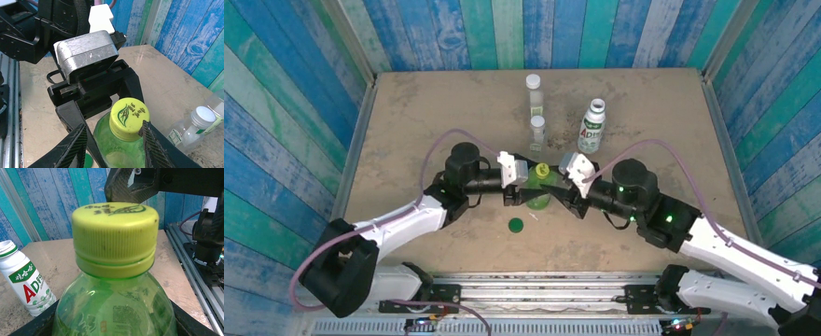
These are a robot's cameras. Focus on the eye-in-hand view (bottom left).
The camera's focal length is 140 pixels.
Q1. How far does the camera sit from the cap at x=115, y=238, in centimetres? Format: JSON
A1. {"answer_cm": 5}

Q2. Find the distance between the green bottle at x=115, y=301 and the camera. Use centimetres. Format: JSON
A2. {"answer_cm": 6}

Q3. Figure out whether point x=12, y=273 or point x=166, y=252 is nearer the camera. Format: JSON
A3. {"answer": "point x=12, y=273"}

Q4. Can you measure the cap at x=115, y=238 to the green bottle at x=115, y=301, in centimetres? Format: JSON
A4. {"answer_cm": 3}

